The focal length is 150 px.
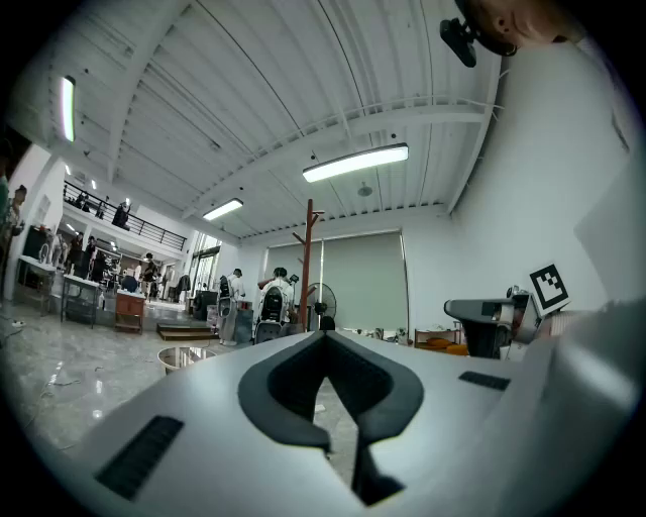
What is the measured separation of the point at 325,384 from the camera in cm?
167.8

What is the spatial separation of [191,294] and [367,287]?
550.4 cm

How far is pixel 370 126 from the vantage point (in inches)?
47.51

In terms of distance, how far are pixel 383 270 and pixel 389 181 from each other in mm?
1641

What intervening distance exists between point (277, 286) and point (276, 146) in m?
1.786

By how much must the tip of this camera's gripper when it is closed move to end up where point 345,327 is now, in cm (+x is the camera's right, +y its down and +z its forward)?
(43.2, 135.9, 280.3)

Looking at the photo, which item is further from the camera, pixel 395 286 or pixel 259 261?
pixel 259 261

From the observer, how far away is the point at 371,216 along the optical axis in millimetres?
3028

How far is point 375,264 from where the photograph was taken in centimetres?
298.1

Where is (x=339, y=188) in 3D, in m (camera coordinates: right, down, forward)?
(0.258, -1.153, 2.374)

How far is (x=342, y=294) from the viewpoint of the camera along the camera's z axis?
10.197 feet

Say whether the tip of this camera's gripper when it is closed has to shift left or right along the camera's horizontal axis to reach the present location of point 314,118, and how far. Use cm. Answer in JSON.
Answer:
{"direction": "left", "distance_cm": 11.1}

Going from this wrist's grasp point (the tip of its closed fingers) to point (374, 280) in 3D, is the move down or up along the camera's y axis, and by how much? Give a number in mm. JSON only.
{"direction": "down", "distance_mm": 386}

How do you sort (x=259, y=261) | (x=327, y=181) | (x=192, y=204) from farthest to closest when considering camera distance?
(x=259, y=261), (x=192, y=204), (x=327, y=181)

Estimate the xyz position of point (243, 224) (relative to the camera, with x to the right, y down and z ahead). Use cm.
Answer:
(-203.4, -85.0, 355.9)

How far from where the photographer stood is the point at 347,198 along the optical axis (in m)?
2.624

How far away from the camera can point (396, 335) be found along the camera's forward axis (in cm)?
240.5

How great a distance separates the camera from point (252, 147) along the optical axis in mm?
1617

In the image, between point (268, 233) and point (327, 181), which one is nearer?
point (327, 181)

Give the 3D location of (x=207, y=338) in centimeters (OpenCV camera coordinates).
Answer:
(-281.1, 195.0, 289.3)

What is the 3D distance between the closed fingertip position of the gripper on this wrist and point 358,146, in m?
2.112

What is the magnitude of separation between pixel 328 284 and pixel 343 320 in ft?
2.735

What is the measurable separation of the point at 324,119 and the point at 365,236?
2.332 m

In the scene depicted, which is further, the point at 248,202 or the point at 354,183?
the point at 248,202

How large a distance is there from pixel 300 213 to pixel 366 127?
2.171 meters

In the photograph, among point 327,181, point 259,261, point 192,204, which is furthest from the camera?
point 259,261

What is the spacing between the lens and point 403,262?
2777 millimetres
